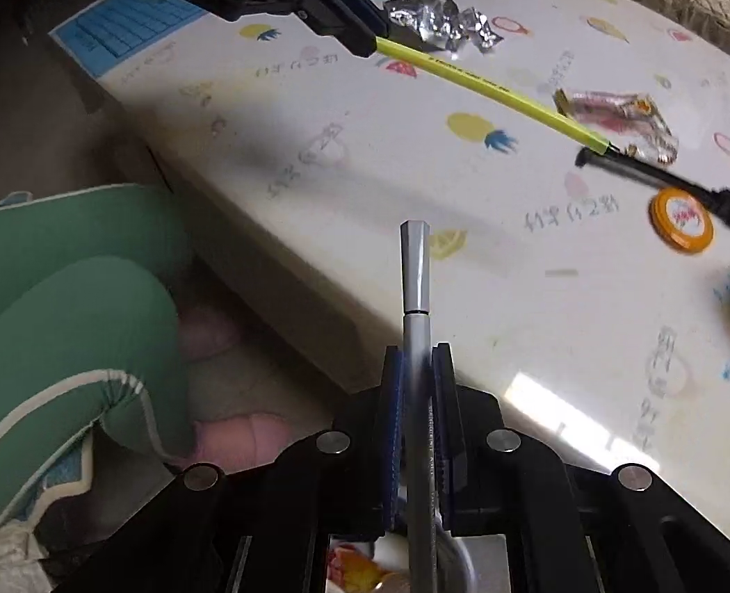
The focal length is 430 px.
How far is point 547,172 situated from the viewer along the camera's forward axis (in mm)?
293

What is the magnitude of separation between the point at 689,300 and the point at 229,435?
0.605 m

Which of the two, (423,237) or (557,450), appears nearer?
(423,237)

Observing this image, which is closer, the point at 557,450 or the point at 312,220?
the point at 557,450

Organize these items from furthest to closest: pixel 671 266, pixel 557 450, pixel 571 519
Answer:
pixel 671 266
pixel 557 450
pixel 571 519

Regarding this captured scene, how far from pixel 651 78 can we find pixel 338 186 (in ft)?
1.265

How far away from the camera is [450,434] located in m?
0.085

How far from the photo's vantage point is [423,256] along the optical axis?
0.146m

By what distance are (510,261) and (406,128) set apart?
14.1 centimetres

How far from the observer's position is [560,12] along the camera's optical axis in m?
0.427

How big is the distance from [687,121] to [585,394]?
1.098 ft

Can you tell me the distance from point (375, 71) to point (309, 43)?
0.307 ft

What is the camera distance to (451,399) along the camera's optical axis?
0.314ft

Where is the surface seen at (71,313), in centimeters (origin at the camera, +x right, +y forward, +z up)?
(-20.7, 24.9, -1.8)

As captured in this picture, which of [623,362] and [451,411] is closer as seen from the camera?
[451,411]

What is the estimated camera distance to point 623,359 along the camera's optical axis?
224mm

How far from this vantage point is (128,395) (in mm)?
286

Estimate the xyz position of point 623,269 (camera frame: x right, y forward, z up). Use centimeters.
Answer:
(17.4, 25.2, 1.5)

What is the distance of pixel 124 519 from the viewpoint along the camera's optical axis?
59.4 cm

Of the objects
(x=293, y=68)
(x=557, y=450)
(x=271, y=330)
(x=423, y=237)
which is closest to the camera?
(x=423, y=237)

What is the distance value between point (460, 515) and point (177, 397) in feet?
1.114

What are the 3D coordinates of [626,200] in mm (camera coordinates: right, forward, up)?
(200, 278, 71)

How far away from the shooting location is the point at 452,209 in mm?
280
